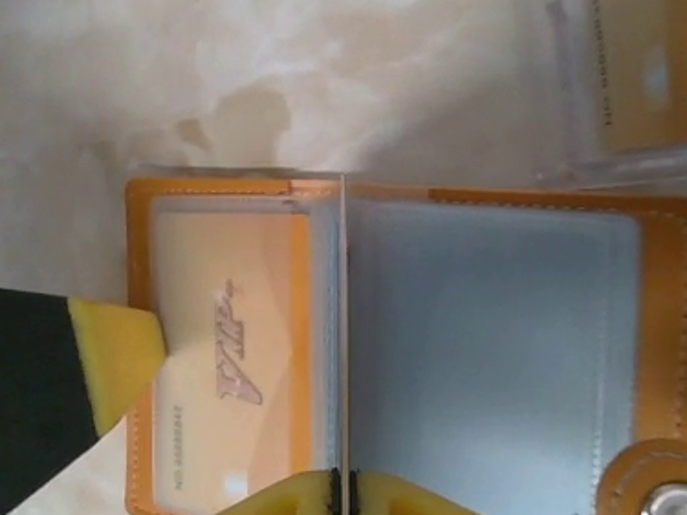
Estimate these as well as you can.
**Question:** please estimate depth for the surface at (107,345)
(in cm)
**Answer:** 18.6cm

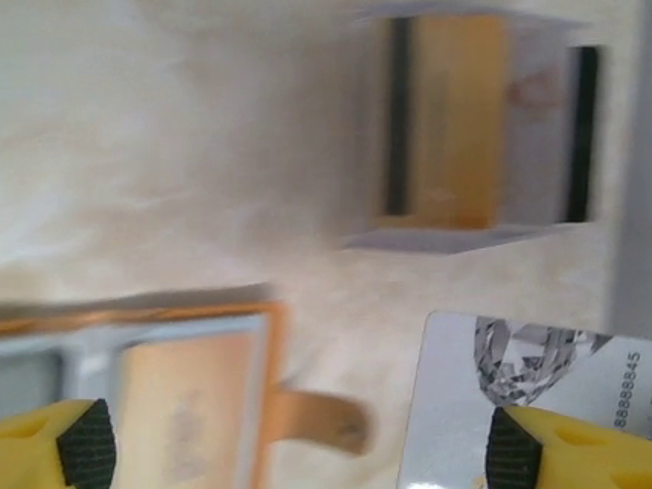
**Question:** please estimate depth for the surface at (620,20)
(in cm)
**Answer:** 53.0cm

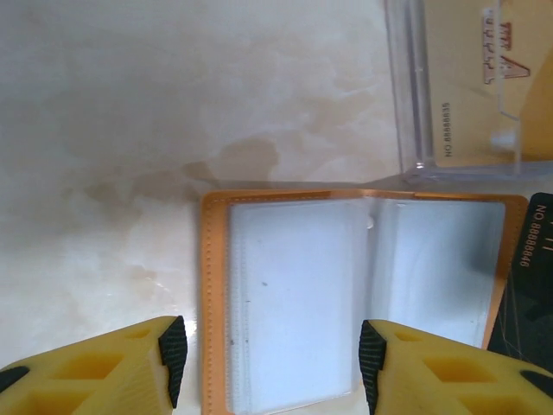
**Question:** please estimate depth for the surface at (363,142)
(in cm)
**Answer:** 16.0cm

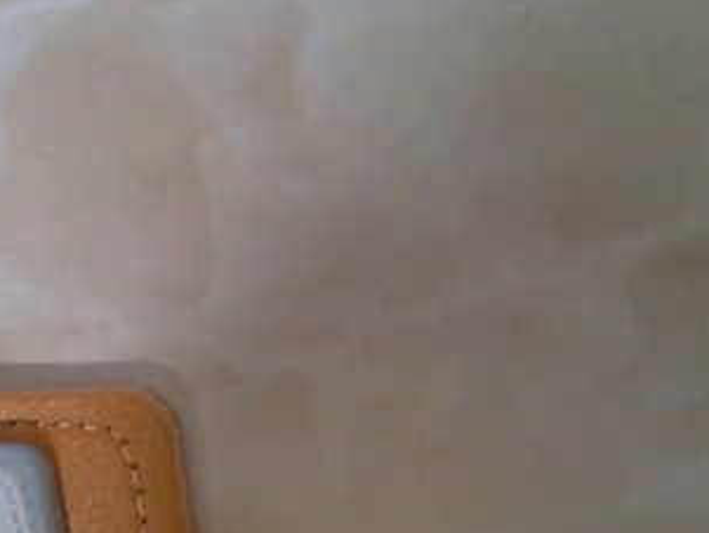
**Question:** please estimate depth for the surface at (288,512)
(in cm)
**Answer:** 8.4cm

